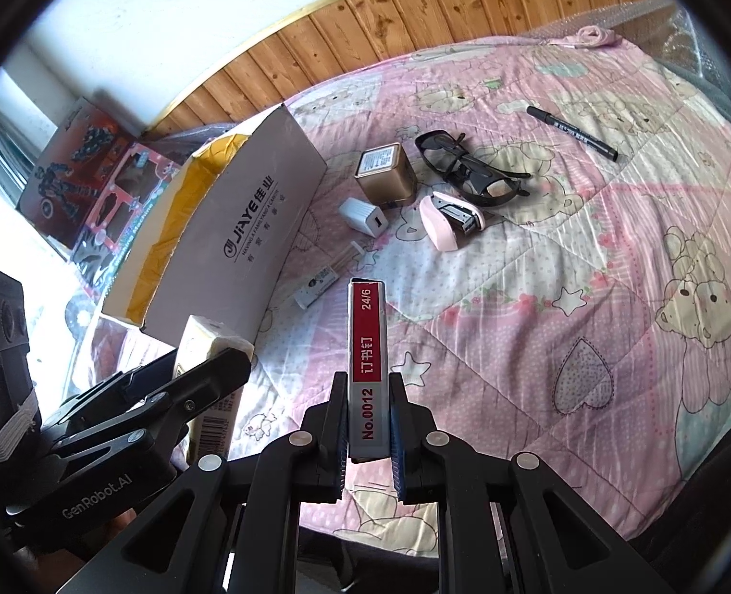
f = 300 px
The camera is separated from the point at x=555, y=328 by 17.7 centimetres.
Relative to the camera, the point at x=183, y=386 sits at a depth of 10.2 centimetres.
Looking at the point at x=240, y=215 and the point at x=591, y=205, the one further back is the point at x=240, y=215.
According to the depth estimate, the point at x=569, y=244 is 19.9 centimetres from the camera.
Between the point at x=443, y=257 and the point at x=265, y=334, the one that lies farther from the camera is the point at x=265, y=334.
